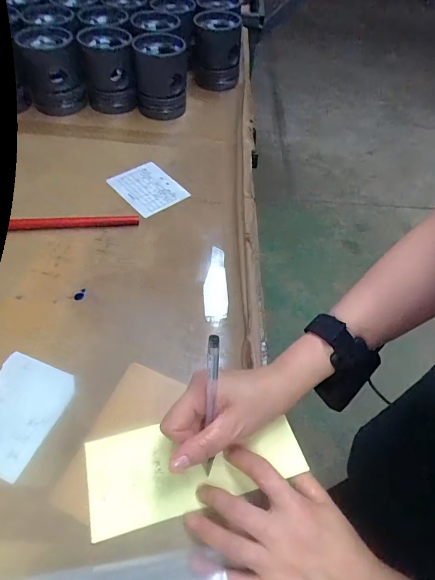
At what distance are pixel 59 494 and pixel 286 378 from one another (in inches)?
8.74

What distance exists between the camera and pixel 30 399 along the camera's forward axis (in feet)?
1.247

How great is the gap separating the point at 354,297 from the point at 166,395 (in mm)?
211

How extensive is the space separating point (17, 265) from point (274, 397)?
0.355 metres

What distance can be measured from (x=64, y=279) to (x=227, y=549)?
0.343 meters

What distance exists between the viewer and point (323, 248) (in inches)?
72.37

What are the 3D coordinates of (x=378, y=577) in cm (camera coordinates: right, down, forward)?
(12.3, 21.9, 29.2)

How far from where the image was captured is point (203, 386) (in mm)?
315

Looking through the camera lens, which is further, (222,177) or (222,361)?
(222,177)

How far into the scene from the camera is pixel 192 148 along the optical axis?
2.243 feet

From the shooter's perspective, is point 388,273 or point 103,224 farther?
point 103,224

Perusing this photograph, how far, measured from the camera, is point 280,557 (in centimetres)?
28.9

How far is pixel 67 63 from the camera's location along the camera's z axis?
661mm

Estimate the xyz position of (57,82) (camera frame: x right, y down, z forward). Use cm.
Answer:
(-28.4, -36.7, 67.8)

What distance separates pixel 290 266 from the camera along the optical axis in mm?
1737

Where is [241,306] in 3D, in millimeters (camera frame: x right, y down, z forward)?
(29, 20, 466)

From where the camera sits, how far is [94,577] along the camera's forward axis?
0.940ft

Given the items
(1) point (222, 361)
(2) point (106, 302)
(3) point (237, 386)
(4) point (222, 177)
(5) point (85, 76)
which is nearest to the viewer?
(3) point (237, 386)

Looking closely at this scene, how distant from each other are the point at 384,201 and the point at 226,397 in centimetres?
236.3

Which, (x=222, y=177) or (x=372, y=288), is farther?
(x=222, y=177)

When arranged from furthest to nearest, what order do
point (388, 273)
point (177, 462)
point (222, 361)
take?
point (222, 361) → point (388, 273) → point (177, 462)

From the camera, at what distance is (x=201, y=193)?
60.1cm

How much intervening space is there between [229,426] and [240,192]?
1.275ft
